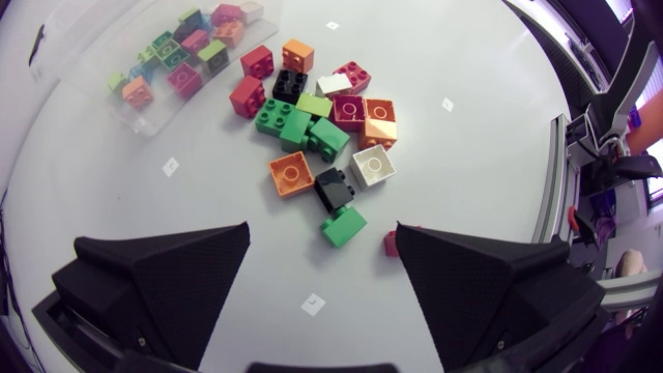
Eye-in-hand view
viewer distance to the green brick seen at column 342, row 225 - 182 millimetres
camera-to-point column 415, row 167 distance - 237 millimetres
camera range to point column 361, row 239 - 210 millimetres
